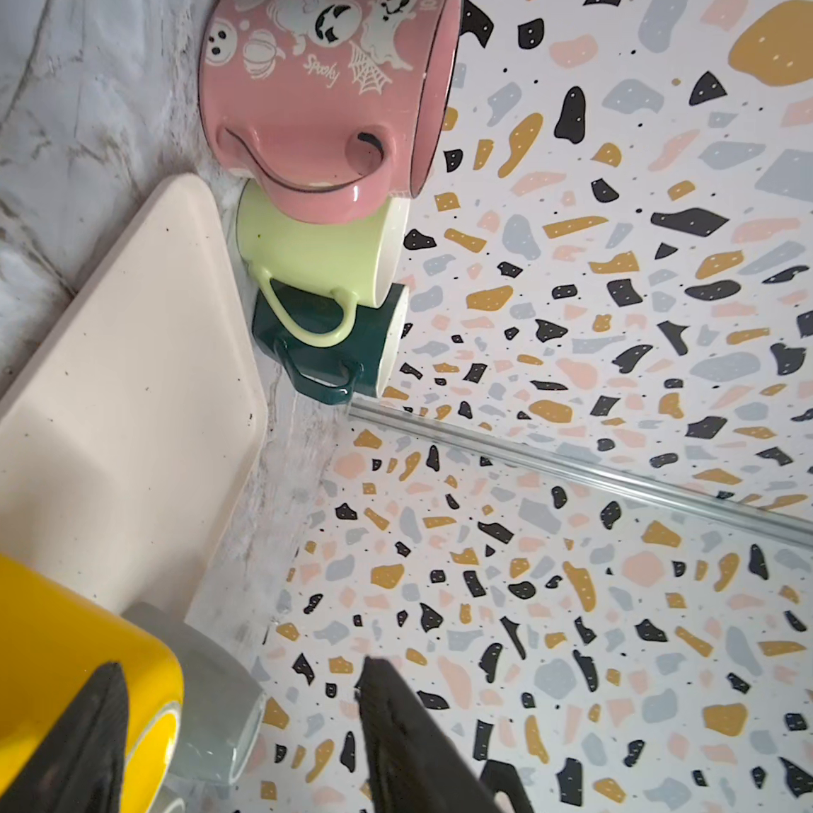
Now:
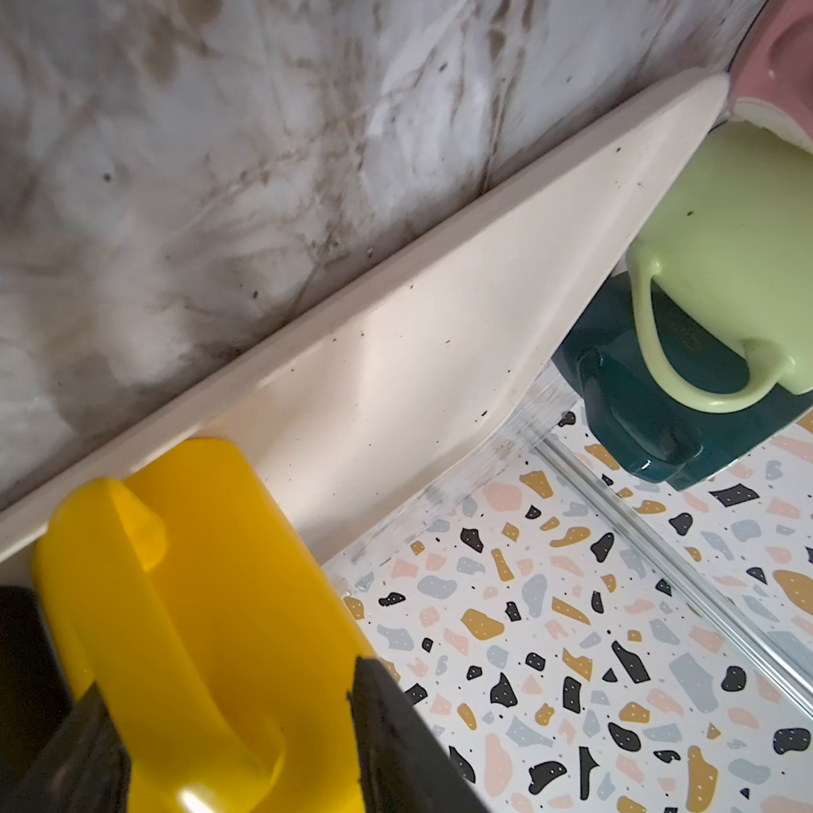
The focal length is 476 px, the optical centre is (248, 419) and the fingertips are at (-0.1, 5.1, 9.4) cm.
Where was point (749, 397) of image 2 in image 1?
[348, 323]
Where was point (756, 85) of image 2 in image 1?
[228, 162]
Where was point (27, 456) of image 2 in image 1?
out of view
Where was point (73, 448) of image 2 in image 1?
out of view
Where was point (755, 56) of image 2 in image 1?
[215, 149]
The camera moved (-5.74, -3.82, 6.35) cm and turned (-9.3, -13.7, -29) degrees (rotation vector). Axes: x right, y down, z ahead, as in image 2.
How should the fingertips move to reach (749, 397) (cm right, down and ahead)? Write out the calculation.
In image 1: (348, 323)
Lens distortion: small
With the camera's turn undone = (348, 323) rotated by (9.3, 13.7, 29) degrees = (539, 330)
Shift in x = 539 − 749 = -210 px
Pixels from centre = 539 − 248 = 291 px
Depth = (focal length × move right − pixels from centre × move ahead) ÷ shift = (476 × (-5.74) − 291 × 6.35) ÷ (-210) = (-2732.24 − 1847.85) ÷ (-210) = -4580.09 ÷ (-210) = 21.8 cm
Right of the camera = (x − centre x) × depth ÷ focal length = (749 − 248) × 21.8 ÷ 476 = 22.9 cm
Down from the camera = (y − centre y) × depth ÷ focal length = (397 − 419) × 21.8 ÷ 476 = -1.0 cm
Offset = (right, down, depth) − fingertips = (22.9, -1.0, 21.8) − (-0.1, 5.1, 9.4) = (23.0, -6.1, 12.4) cm
Would closing now pinch that exact spot? no
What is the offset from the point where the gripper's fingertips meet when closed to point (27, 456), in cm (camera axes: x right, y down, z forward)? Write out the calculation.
In image 1: out of view, so can't triangulate
Depth ≈ 11.6 cm
Right of the camera = (x − centre x) × depth ÷ focal length = (27 − 248) × 11.6 ÷ 476 = -5.4 cm
Down from the camera = (y − centre y) × depth ÷ focal length = (456 − 419) × 11.6 ÷ 476 = 0.9 cm
Offset = (right, down, depth) − fingertips = (-5.4, 0.9, 11.6) − (-0.1, 5.1, 9.4) = (-5.3, -4.2, 2.2) cm
Would closing now pinch that exact spot? no
